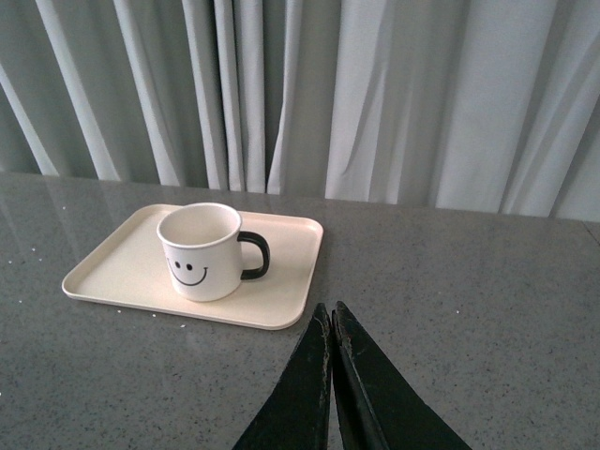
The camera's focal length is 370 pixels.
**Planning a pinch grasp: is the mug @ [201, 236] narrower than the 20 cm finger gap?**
yes

